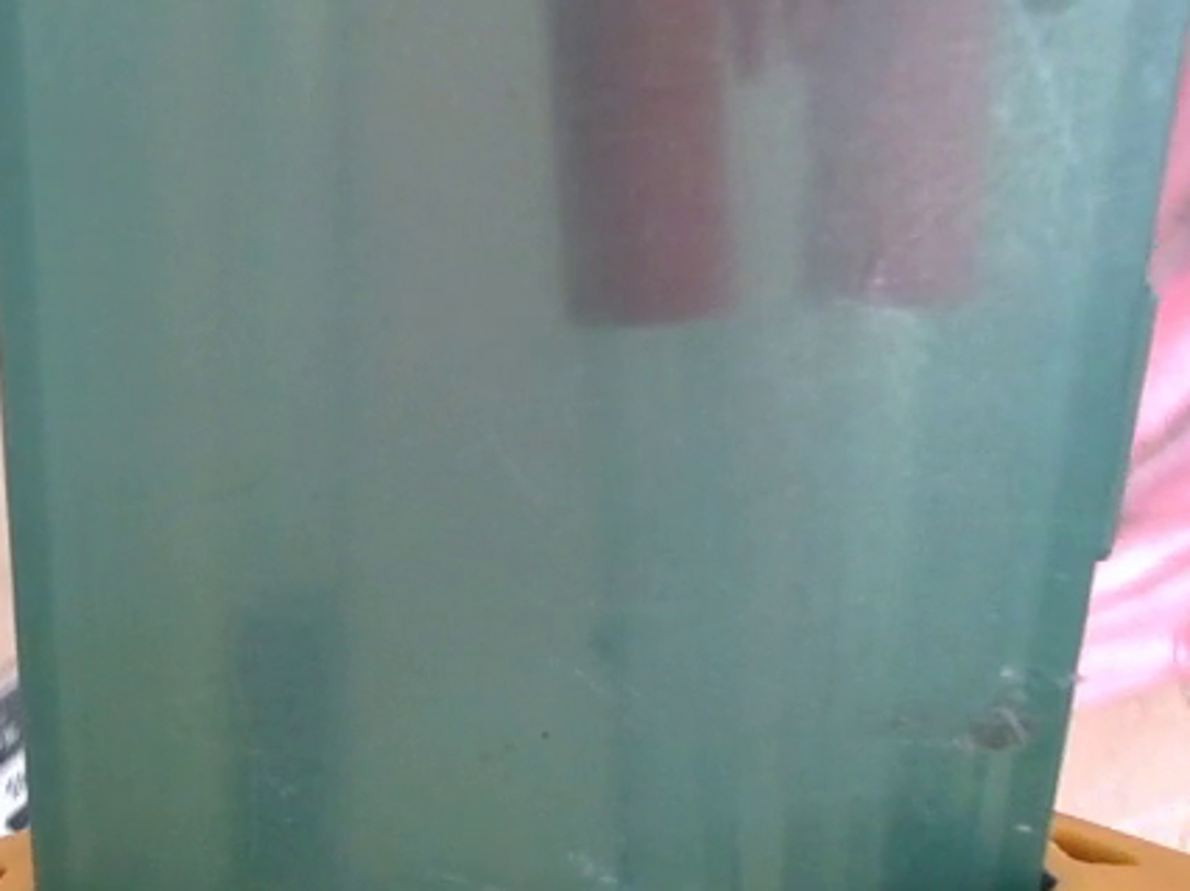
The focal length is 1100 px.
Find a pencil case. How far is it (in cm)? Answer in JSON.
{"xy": [540, 501], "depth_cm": 6.1}
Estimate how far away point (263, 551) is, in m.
0.06
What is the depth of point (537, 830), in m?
0.06
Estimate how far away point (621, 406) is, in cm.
6.0
